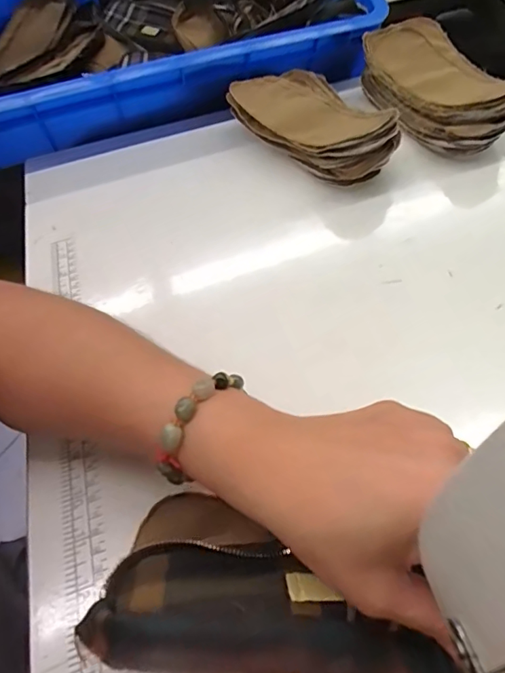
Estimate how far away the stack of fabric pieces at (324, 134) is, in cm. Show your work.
Endpoints: (229, 85), (389, 159)
Actual size: about 18.5 cm
Apparent size = sqrt((389 - 229)^2 + (159 - 85)^2) = 176 px
Focal length: about 490 px
Distance from the camera = focal length * actual size / apparent size = 490 * 18.5 / 176 = 51.5 cm
